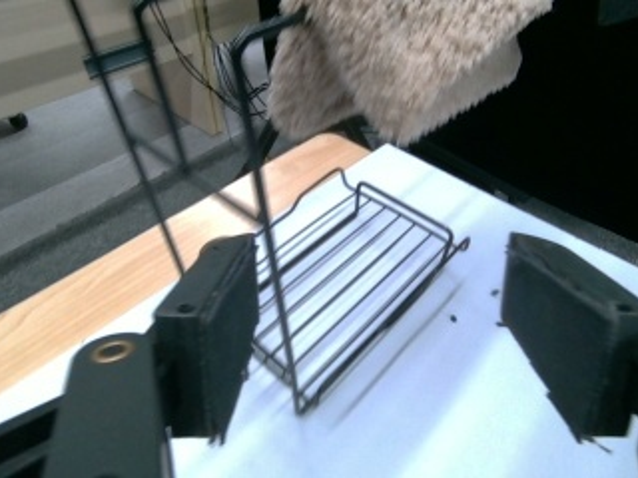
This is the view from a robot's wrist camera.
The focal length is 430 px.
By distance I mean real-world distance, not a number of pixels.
spatial distance pixel <451, 232> to pixel <513, 226> - 8.9 centimeters
spatial distance pixel <216, 180> to pixel <58, 241> - 50.5 centimeters
spatial distance pixel <343, 363> to pixel <523, 102> - 109.6 centimeters
measured depth of pixel <523, 102> - 116.4 centimeters
farther one between pixel <216, 180> and pixel <513, 226> - pixel <216, 180>
